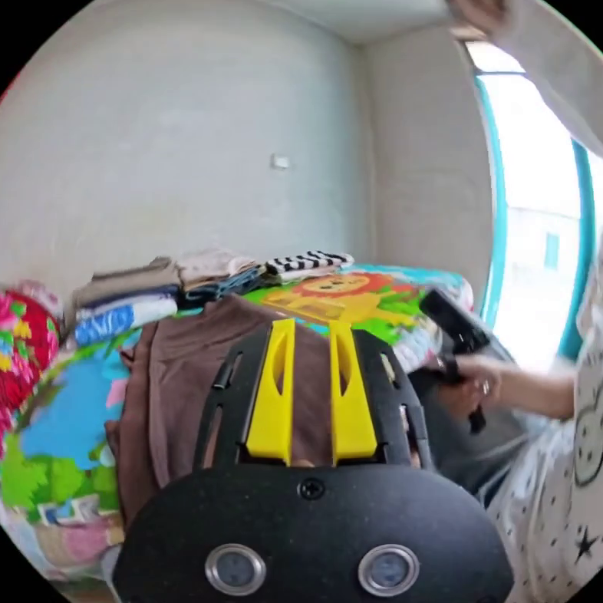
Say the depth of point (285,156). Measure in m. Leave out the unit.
1.549
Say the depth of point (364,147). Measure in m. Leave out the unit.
2.162
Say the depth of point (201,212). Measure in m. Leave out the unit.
1.250
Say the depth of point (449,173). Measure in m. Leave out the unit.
1.685
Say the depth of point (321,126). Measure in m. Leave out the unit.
1.713
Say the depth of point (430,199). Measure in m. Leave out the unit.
1.892
